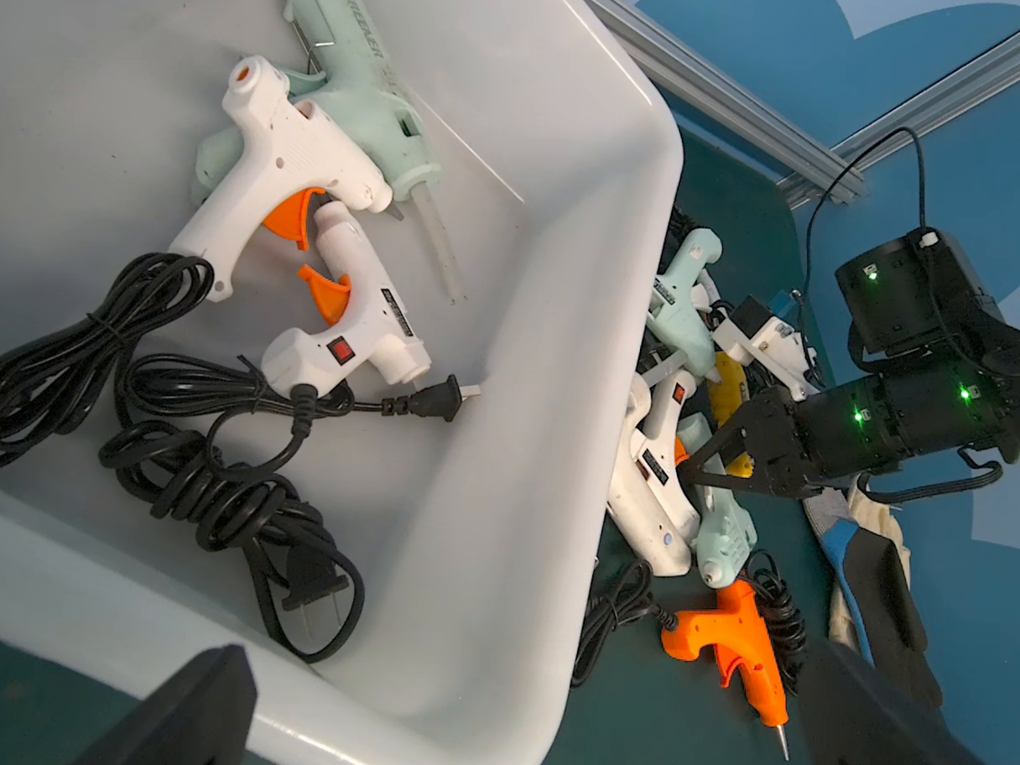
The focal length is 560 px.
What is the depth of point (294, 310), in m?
0.296
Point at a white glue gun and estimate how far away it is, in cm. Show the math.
Position in the image: (300, 153)
Edges: (169, 248), (331, 119)
Span in pixels = √((331 − 169)² + (248 − 119)²) = 207 px
True span ≈ 9.3 cm
Depth = focal length × true span / span in pixels = 560 × 9.3 / 207 = 25.2 cm
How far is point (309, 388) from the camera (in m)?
0.231
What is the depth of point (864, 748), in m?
0.076
